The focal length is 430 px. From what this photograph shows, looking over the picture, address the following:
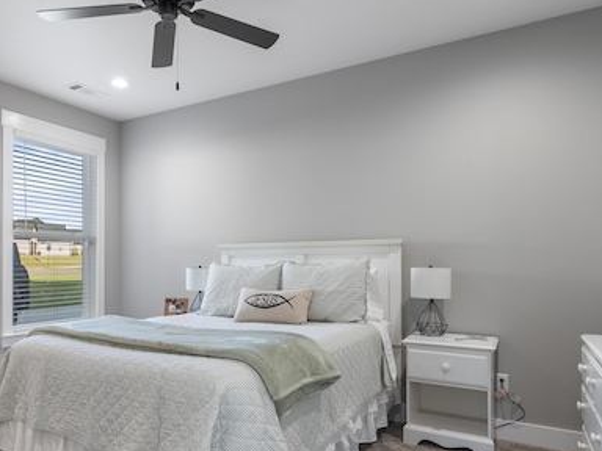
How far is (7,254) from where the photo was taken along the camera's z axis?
333 centimetres

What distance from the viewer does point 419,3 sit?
2.76m

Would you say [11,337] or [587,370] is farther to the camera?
[11,337]

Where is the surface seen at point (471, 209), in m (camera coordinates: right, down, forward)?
(1.12, -0.09, 3.07)

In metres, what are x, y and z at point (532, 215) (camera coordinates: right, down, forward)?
(1.43, -0.04, 2.92)

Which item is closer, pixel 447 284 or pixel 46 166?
pixel 447 284

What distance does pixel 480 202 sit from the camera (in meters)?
3.05

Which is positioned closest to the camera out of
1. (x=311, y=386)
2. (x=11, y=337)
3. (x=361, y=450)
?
(x=311, y=386)

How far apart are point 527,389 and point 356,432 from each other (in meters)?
1.22

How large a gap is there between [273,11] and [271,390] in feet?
7.39

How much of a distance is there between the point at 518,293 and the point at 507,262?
0.21 metres

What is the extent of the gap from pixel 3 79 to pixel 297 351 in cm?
341

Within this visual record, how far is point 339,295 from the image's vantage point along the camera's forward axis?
2.87m

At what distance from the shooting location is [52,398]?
1.72 meters

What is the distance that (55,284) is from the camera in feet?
12.6

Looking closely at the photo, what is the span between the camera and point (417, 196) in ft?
10.6

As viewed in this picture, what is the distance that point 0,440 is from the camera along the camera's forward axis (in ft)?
6.11

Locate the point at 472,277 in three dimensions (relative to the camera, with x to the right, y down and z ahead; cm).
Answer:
(113, 37, 302)

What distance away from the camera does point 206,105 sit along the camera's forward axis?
4128 mm

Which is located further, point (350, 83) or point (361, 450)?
point (350, 83)

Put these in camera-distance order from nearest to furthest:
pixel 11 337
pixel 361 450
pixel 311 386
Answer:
pixel 311 386 → pixel 361 450 → pixel 11 337

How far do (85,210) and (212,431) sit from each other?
3587 millimetres

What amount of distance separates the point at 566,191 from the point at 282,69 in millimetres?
2154
